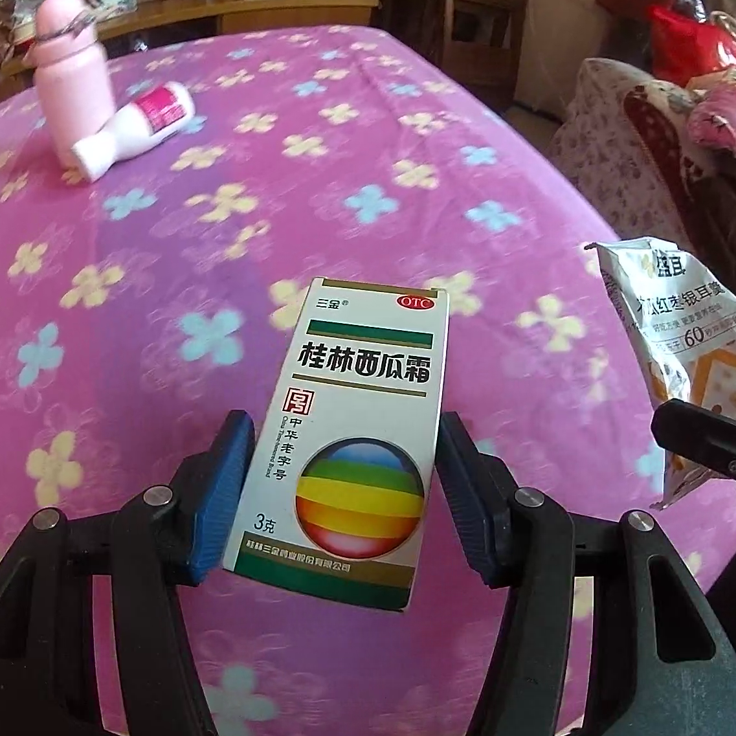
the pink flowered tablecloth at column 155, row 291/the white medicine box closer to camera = white medicine box
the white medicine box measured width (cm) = 4.9
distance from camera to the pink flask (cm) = 21.6
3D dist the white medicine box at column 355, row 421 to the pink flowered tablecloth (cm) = 16.6
